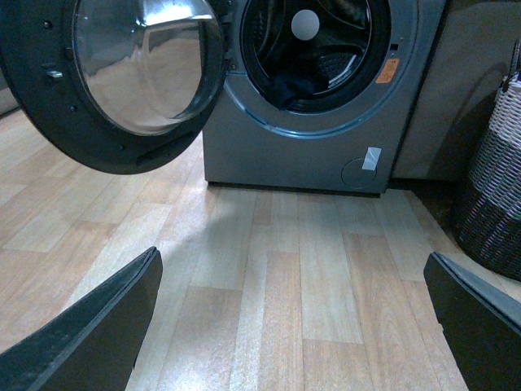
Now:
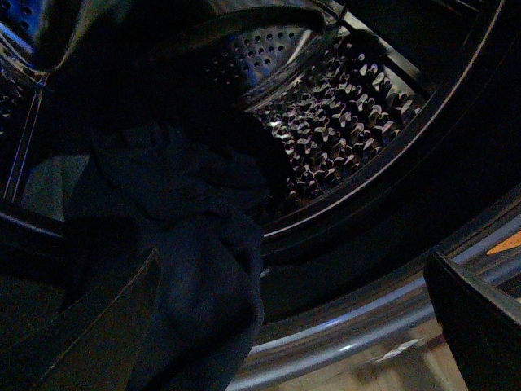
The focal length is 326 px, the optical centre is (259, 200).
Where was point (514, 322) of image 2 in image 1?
on the gripper
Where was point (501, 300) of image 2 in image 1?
on the gripper
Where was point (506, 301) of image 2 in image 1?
on the gripper
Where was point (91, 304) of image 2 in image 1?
on the gripper
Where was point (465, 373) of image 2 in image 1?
on the gripper
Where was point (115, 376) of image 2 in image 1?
on the gripper
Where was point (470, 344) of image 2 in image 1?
on the gripper
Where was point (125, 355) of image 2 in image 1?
on the gripper
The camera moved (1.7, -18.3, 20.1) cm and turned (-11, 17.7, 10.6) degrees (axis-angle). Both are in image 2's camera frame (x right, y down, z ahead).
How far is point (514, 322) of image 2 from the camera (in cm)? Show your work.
Match in image 1: it moves with the camera, so can't triangulate
Depth by eye ≈ 6.8 cm
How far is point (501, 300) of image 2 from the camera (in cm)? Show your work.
Match in image 1: it moves with the camera, so can't triangulate
Depth by eye ≈ 7.4 cm
